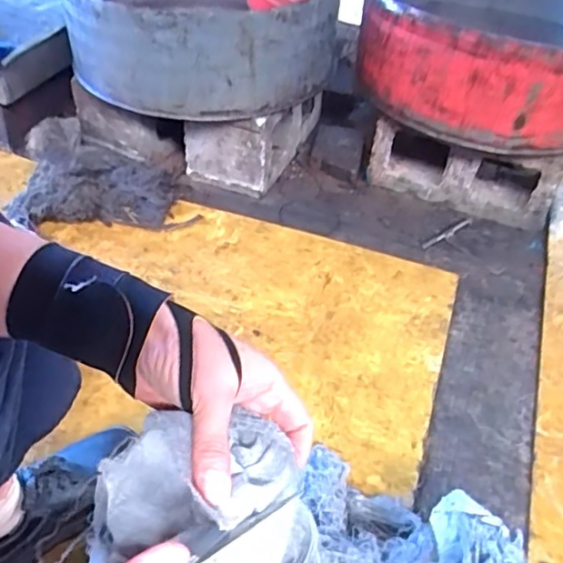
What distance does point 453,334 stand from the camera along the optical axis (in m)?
0.965

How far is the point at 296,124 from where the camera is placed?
1.320m

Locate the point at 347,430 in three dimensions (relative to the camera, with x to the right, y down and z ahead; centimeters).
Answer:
(9.6, 21.5, 83.0)

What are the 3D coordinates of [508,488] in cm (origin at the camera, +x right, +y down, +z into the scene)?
(30.8, 28.1, 77.8)

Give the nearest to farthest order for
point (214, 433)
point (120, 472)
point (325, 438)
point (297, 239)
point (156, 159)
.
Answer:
1. point (214, 433)
2. point (120, 472)
3. point (325, 438)
4. point (297, 239)
5. point (156, 159)

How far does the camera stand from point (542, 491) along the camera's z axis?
0.774 m

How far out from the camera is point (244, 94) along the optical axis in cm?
106.5

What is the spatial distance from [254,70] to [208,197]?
284mm

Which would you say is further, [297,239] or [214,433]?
[297,239]

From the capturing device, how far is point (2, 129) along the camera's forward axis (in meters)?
1.276

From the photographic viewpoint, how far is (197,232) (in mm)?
1130

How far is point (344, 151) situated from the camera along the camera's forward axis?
1.254 metres

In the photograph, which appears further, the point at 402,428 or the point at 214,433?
the point at 402,428

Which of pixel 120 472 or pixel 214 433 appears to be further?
pixel 120 472

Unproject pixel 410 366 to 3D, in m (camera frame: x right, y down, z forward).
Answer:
(0.205, 0.136, 0.912)

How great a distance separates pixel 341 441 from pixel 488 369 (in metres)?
0.280

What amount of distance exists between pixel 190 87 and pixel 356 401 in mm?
627

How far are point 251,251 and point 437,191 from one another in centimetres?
41.7

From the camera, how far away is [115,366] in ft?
1.117

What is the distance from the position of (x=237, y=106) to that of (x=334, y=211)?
28.5cm

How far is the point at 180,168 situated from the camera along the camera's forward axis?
4.140 feet

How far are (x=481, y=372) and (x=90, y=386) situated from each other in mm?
604

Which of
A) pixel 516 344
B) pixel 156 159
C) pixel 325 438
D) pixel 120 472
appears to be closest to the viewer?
pixel 120 472
